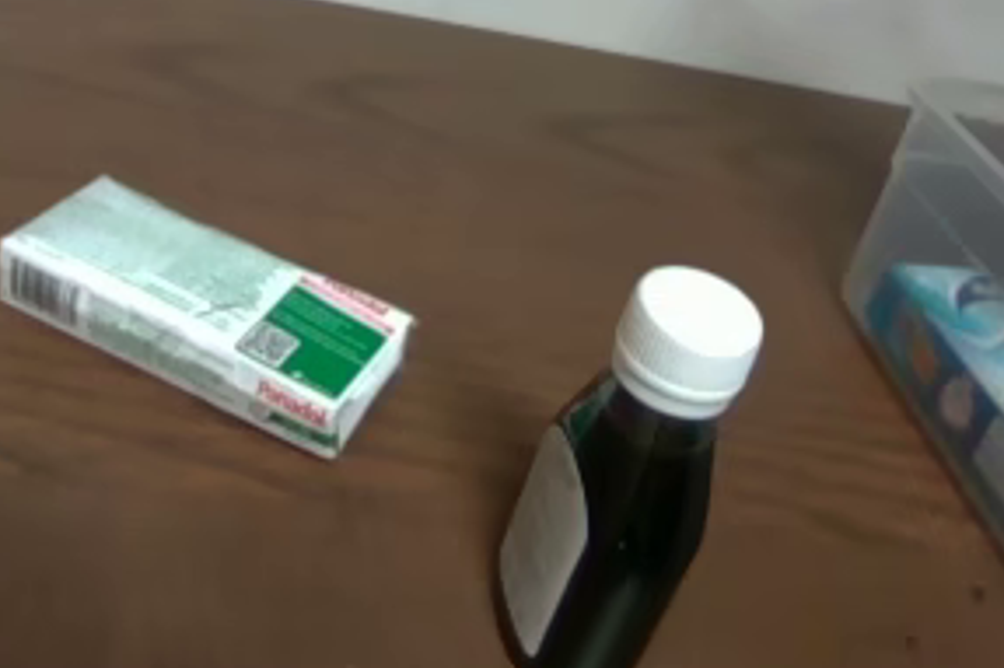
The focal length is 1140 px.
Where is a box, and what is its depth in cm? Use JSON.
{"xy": [236, 327], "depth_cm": 33.5}
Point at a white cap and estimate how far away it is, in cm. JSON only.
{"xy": [687, 337], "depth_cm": 24.3}
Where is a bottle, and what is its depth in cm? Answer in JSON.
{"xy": [610, 512], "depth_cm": 26.1}
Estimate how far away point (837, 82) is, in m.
0.675
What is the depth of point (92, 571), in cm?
28.8
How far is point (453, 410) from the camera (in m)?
0.371
